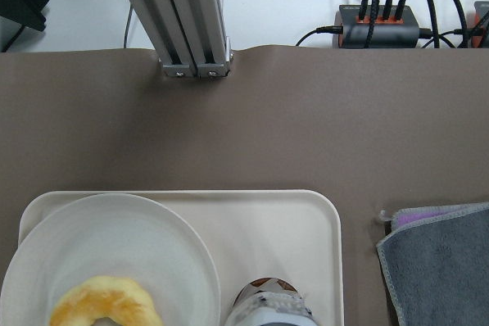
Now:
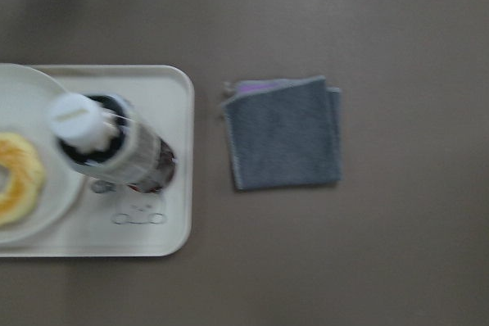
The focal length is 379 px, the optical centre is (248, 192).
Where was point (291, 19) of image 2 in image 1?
[453, 128]
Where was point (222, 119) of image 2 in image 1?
[375, 255]
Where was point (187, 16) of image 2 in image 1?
[326, 127]
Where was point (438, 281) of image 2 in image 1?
out of view
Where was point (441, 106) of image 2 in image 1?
out of view
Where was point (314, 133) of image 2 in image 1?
out of view
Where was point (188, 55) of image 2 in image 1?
[329, 174]
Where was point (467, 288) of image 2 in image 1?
out of view
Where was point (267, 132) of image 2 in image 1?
[436, 273]
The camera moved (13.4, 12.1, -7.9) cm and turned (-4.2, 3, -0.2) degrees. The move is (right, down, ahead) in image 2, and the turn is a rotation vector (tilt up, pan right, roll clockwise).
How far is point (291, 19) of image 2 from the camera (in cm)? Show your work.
Same point in image 1: (453, 128)
Lens distortion: small
Corrected for the turn = (453, 128) rotated by (4.2, -3, 0.2) degrees = (431, 102)
Disparity in x = 431 - 291 = 140 px
Pixels from centre = 431 - 248 = 183 px
Depth = (focal length × move right - pixels from centre × move ahead) / disparity = (379 × 13.4 - 183 × (-7.9)) / 140 = (5078.6 - (-1445.7)) / 140 = 6524.3 / 140 = 46.6 cm
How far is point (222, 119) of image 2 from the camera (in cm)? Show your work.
Same point in image 1: (375, 255)
Lens distortion: small
Corrected for the turn = (375, 255) rotated by (4.2, -3, 0.2) degrees = (352, 226)
Disparity in x = 352 - 222 = 130 px
Pixels from centre = 352 - 248 = 104 px
Depth = (focal length × move right - pixels from centre × move ahead) / disparity = (379 × 13.4 - 104 × (-7.9)) / 130 = (5078.6 - (-821.6)) / 130 = 5900.2 / 130 = 45.4 cm
